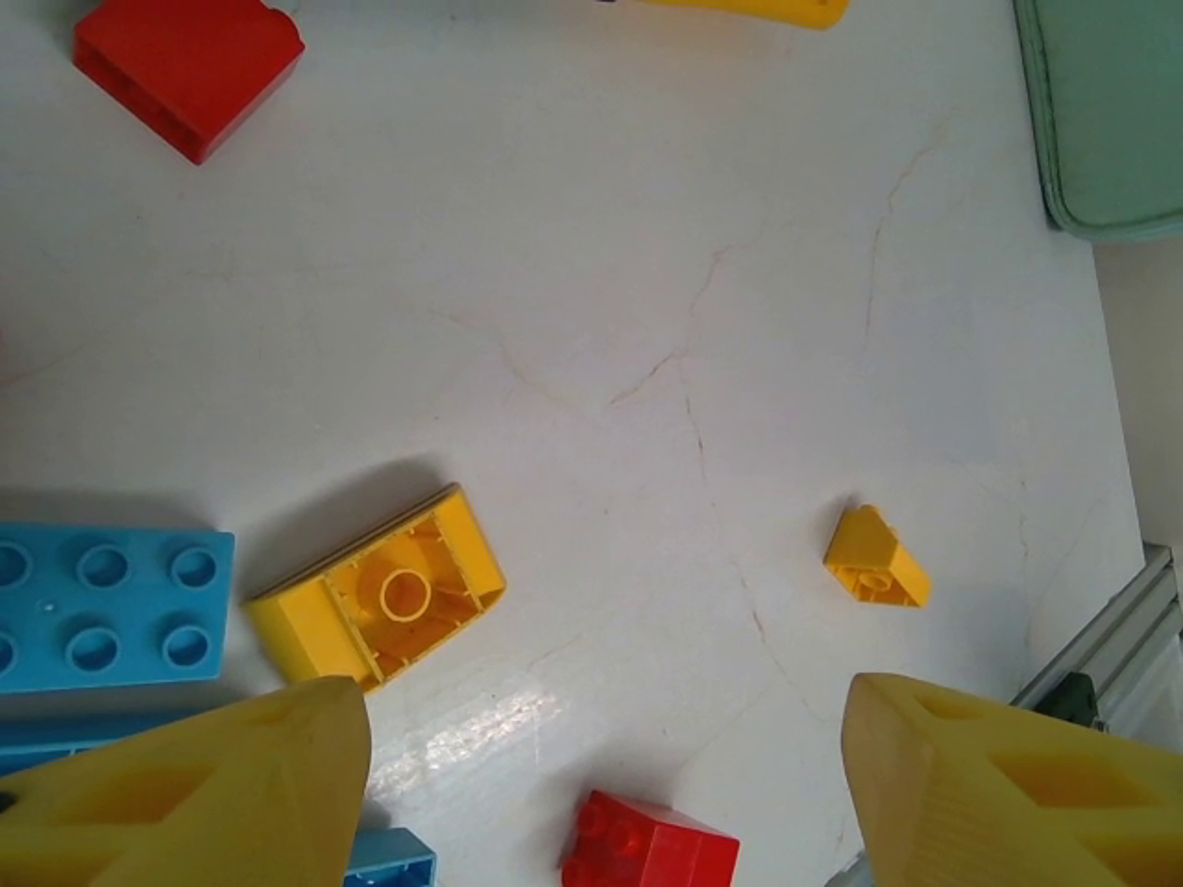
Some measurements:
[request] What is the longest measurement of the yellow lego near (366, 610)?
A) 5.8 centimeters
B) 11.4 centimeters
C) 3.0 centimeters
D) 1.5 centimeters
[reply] A)
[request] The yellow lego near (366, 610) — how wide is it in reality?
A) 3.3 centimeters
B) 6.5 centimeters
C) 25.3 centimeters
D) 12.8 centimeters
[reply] A)
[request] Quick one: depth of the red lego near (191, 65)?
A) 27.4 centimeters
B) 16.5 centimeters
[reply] B)
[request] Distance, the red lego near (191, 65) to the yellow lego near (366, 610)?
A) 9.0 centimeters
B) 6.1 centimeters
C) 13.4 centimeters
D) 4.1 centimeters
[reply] C)
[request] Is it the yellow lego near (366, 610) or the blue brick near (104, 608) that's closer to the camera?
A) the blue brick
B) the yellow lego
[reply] A)
